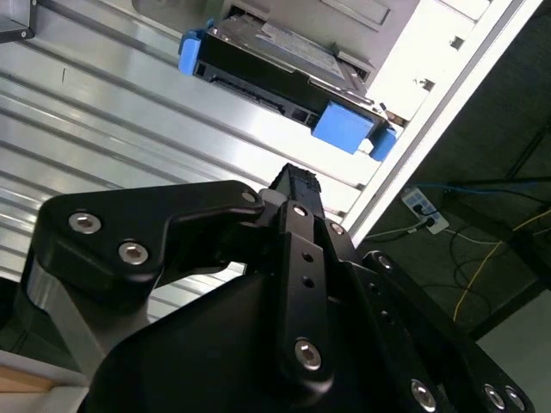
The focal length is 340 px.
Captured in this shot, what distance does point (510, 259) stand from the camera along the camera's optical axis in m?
1.45

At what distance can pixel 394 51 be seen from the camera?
0.983 ft

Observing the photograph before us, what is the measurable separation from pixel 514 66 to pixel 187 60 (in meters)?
1.25

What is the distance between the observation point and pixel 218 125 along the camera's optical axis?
13.55 inches

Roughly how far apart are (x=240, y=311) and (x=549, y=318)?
186.8cm

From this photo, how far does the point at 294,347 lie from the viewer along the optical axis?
6.6cm

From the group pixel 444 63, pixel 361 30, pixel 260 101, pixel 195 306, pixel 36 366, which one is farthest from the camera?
pixel 36 366

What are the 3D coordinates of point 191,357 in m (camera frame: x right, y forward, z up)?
(-0.015, 0.063, -0.028)

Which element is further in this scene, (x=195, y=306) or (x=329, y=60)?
(x=329, y=60)

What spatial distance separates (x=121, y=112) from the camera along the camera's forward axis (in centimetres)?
34.0

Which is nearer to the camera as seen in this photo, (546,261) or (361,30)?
(361,30)

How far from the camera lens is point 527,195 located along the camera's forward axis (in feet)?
3.63

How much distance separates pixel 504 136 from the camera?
3.828 feet

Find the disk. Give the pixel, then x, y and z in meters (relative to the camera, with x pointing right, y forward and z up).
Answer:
[284,74], at (0.005, 0.167, 0.064)

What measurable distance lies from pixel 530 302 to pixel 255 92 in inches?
73.57

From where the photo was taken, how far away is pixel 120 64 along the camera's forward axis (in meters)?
0.32

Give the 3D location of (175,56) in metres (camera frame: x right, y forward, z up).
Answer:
(-0.091, 0.310, 0.135)

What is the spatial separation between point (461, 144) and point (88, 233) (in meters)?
1.34
